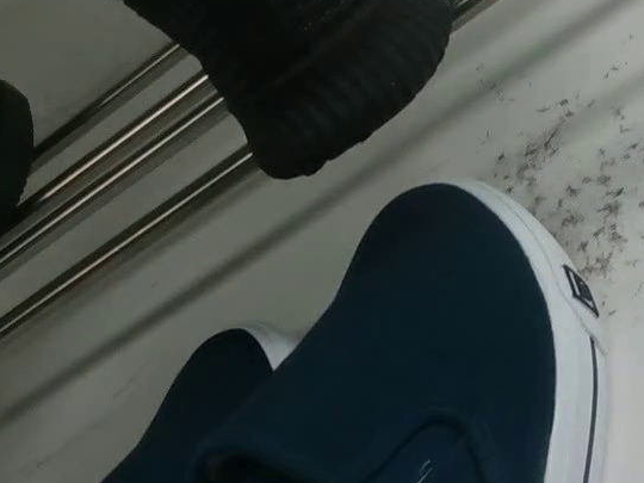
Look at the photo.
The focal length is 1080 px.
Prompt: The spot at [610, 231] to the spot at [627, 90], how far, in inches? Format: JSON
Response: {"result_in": 3.0}

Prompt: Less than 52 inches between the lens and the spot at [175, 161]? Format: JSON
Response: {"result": true}

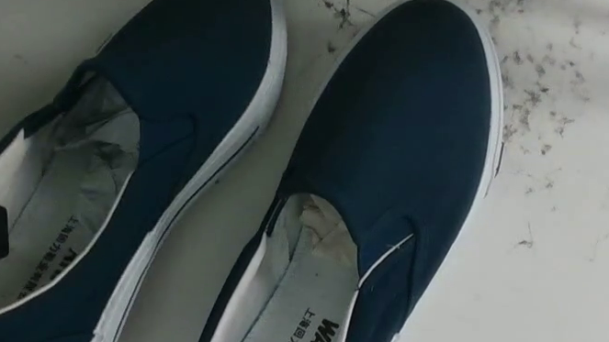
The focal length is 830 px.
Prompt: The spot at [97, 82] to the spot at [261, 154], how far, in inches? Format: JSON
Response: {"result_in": 3.7}

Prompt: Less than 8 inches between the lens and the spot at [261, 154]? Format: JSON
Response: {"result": false}

